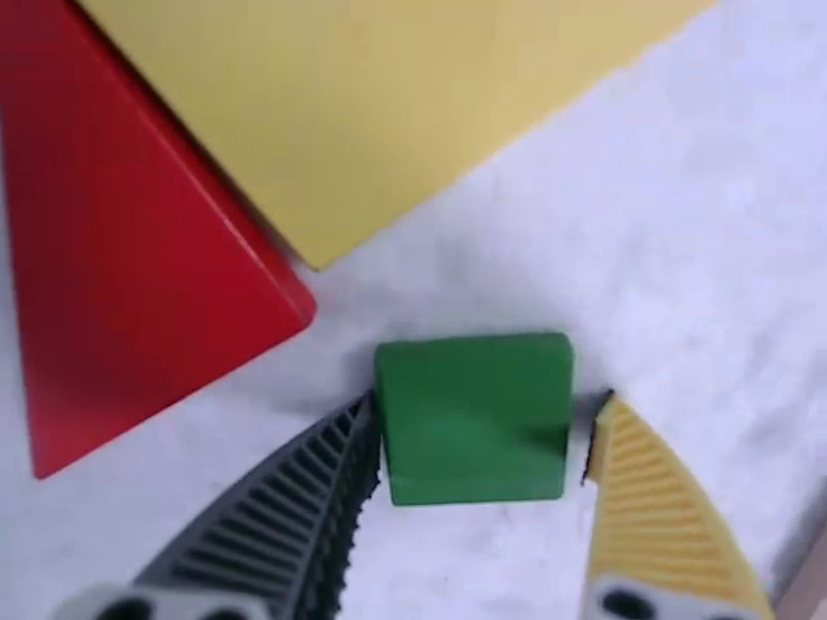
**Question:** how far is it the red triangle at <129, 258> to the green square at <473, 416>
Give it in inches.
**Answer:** 2.6

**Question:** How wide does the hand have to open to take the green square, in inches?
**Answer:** 1.4

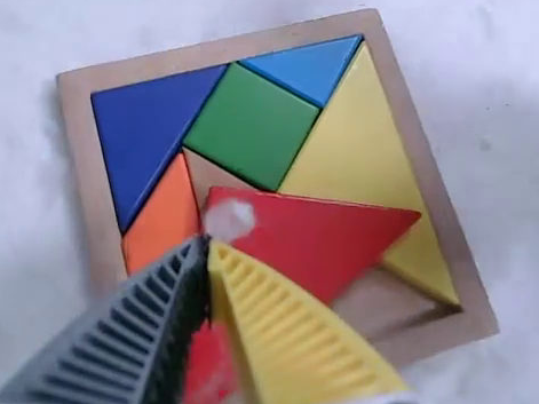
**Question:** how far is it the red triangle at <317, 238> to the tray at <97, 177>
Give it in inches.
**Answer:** 3.0

